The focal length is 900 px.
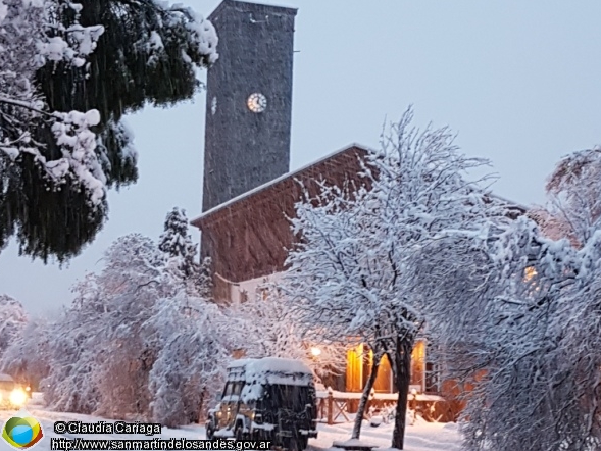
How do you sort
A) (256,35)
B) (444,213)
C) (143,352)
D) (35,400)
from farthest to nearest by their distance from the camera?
(256,35) → (35,400) → (143,352) → (444,213)

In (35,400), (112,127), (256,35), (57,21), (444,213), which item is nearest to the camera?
(57,21)

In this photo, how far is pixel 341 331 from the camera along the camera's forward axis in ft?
75.9

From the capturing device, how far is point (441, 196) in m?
22.5

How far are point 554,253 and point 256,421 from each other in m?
11.6

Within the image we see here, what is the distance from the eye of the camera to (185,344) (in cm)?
3221

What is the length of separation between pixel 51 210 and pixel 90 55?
6.06 ft

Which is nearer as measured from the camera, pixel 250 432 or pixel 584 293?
pixel 584 293

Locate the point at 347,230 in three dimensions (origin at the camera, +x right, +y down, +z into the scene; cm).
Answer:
(125, 12, 2394)

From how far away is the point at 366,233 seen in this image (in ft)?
76.7

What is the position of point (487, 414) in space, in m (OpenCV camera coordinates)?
(2.84, 2.88, 13.72)

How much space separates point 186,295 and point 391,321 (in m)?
14.2

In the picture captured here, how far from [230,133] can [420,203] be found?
132 feet

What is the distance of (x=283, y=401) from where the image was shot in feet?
72.4

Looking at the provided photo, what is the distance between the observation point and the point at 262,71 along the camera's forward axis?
206 feet

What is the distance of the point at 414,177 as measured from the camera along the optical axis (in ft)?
75.9

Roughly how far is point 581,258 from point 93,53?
22.0 ft

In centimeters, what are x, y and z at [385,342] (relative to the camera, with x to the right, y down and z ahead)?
(214, 295, 2276)

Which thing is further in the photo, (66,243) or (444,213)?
(444,213)

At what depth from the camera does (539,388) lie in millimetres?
12579

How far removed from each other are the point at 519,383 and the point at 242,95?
2009 inches

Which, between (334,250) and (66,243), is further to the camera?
(334,250)

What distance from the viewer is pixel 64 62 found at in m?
9.90
